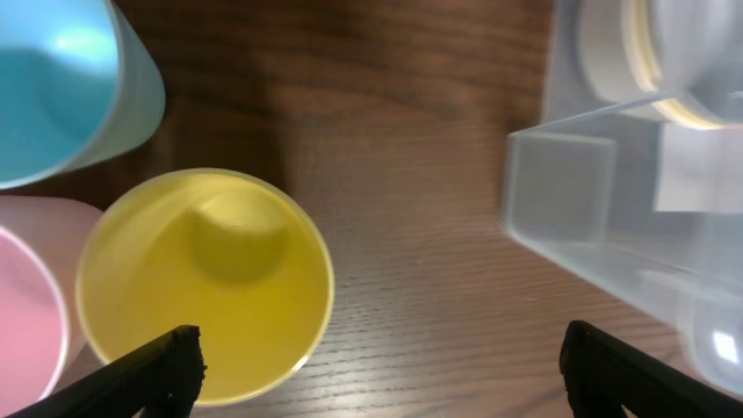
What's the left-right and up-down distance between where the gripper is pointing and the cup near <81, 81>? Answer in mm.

134 left, 50 up

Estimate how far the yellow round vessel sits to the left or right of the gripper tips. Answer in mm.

86 left

